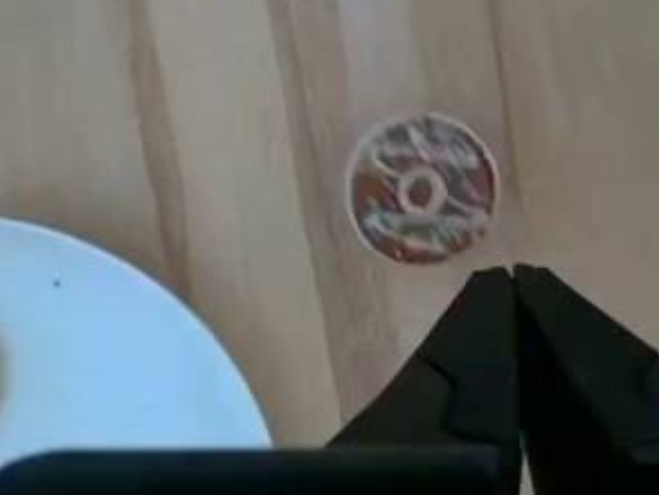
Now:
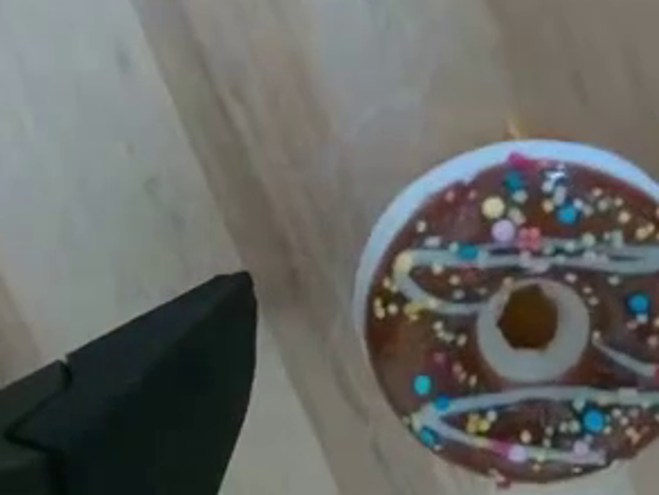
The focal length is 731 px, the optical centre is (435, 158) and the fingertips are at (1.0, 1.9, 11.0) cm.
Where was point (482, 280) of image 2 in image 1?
[405, 163]
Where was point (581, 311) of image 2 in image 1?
[442, 185]
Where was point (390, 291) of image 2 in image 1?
[367, 164]
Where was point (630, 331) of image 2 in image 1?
[461, 193]
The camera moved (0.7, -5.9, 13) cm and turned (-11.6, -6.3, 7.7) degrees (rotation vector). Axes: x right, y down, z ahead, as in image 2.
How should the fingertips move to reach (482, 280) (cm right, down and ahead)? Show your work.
Same point in image 1: (405, 163)
Lens distortion: small
Without the rotation = (405, 163) rotated by (11.6, 6.3, -7.7) degrees = (477, 12)
Disparity in y = 12 - 280 = -268 px
Pixels from centre = 12 - 158 = -146 px
Depth = (focal length · move down - pixels from centre · move ahead) / disparity = (731 · (-5.9) - (-146) · 13) / (-268) = (-4312.9 - (-1898)) / (-268) = -2414.9 / (-268) = 9.0 cm
Right of the camera = (x - centre x) · depth / focal length = (482 - 435) · 9.0 / 731 = 0.6 cm
Down from the camera = (y - centre y) · depth / focal length = (280 - 158) · 9.0 / 731 = 1.5 cm
Offset = (right, down, depth) - fingertips = (0.6, 1.5, 9.0) - (1.0, 1.9, 11.0) = (-0.4, -0.4, -2.0) cm
Would closing now pinch that exact spot? maybe
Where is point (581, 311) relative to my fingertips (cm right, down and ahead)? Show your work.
Same point in image 1: (442, 185)
Lens distortion: small
Without the rotation = (442, 185) rotated by (11.6, 6.3, -7.7) degrees = (517, 29)
Disparity in y = 29 - 311 = -282 px
Pixels from centre = 29 - 158 = -129 px
Depth = (focal length · move down - pixels from centre · move ahead) / disparity = (731 · (-5.9) - (-129) · 13) / (-282) = (-4312.9 - (-1677)) / (-282) = -2635.9 / (-282) = 9.3 cm
Right of the camera = (x - centre x) · depth / focal length = (581 - 435) · 9.3 / 731 = 1.9 cm
Down from the camera = (y - centre y) · depth / focal length = (311 - 158) · 9.3 / 731 = 1.9 cm
Offset = (right, down, depth) - fingertips = (1.9, 1.9, 9.3) - (1.0, 1.9, 11.0) = (0.9, 0.0, -1.7) cm
Would closing now pinch that exact spot? yes
